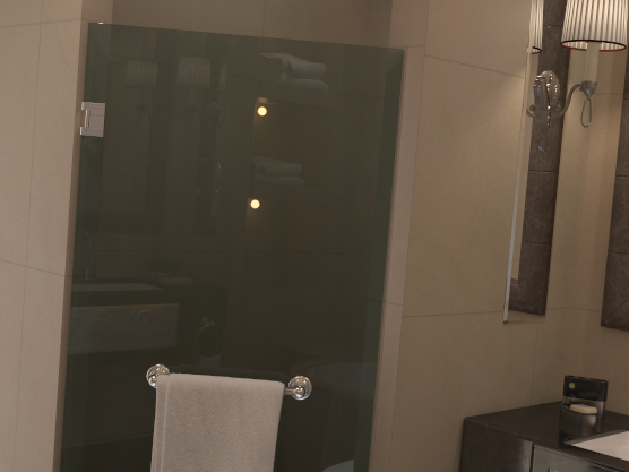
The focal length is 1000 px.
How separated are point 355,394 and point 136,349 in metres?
1.25

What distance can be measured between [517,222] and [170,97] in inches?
140

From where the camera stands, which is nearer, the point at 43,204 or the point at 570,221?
the point at 43,204

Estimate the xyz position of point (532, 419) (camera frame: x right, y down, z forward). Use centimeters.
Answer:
(59, 50, 270)

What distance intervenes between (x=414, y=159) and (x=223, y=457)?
862mm

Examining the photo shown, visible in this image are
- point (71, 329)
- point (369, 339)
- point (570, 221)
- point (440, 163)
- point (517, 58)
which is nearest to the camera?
point (440, 163)

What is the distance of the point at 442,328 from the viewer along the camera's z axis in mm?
2572

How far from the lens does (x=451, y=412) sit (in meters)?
2.63

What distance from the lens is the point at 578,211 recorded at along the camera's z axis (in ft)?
9.69

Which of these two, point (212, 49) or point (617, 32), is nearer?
point (617, 32)

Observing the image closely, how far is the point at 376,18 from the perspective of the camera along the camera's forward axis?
4.02 meters

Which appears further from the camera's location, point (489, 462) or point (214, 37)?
point (214, 37)

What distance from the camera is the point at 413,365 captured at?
2506 millimetres

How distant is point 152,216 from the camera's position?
5.79 metres

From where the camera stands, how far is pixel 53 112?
2.59m

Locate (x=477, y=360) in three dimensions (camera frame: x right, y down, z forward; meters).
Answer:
(0.44, 0.34, 2.69)

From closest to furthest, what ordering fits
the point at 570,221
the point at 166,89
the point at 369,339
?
1. the point at 570,221
2. the point at 369,339
3. the point at 166,89

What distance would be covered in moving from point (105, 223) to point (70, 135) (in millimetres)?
3317

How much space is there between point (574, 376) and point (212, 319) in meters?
3.14

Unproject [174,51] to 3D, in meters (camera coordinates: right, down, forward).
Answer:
(-0.82, -1.08, 5.96)

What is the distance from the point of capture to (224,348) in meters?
5.64

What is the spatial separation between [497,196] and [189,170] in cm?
340

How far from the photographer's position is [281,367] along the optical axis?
18.4ft
